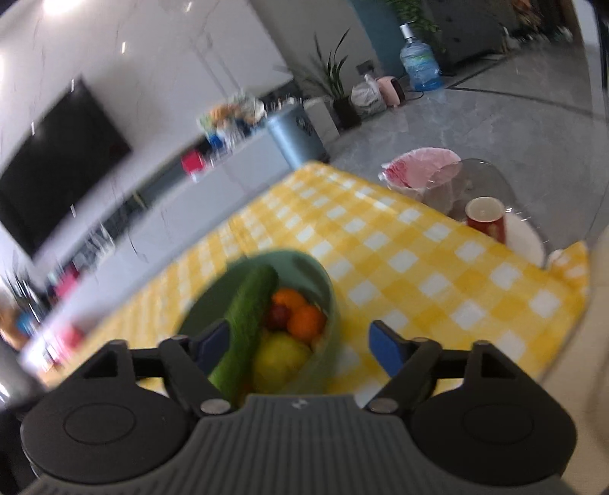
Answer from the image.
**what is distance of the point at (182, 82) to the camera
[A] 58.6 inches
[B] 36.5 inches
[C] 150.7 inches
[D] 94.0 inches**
[A] 58.6 inches

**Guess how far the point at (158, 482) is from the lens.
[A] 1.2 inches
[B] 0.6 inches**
[A] 1.2 inches

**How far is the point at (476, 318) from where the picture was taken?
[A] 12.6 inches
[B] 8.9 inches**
[B] 8.9 inches

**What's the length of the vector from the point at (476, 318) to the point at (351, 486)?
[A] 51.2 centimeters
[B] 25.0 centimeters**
[B] 25.0 centimeters

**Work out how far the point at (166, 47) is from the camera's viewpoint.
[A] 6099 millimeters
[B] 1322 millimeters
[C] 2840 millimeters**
[B] 1322 millimeters

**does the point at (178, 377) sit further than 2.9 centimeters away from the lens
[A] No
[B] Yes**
[B] Yes

